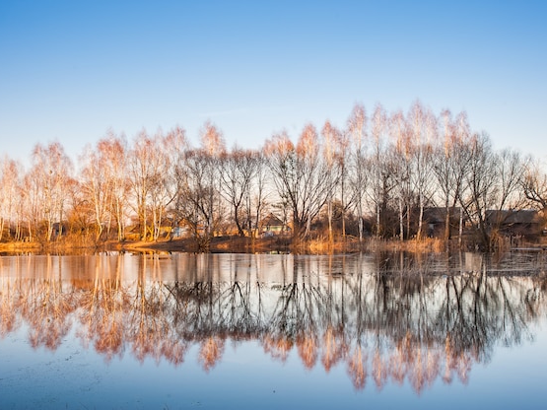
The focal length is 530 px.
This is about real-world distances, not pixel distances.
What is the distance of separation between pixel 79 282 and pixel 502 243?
2361cm

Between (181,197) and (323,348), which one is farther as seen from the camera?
(181,197)

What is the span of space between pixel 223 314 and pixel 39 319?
320 centimetres

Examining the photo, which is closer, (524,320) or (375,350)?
(375,350)

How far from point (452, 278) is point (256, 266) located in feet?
26.6

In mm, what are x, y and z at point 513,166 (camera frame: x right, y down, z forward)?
(20606, -3336, 45102)

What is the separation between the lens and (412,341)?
298 inches

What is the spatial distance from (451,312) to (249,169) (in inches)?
1389

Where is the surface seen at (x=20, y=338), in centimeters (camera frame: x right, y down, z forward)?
(-377, 199, 791)

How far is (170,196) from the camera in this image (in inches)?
1724

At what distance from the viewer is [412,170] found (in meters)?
38.2

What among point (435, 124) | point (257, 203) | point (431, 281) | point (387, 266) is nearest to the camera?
point (431, 281)

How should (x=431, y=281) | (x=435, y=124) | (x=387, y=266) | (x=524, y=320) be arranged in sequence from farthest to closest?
(x=435, y=124)
(x=387, y=266)
(x=431, y=281)
(x=524, y=320)

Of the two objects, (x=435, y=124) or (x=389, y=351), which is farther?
(x=435, y=124)

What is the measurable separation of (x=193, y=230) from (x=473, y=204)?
21433mm

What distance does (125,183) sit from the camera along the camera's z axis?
144 feet

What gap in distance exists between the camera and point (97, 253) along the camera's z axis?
31.9 meters

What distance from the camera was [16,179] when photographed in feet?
155

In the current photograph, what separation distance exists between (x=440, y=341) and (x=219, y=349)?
315cm

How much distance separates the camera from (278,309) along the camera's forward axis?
1039 cm

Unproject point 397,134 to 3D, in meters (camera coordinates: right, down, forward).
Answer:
(8.80, -4.99, 37.38)

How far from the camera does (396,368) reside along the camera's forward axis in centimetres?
634

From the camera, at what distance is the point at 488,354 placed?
6.94 m
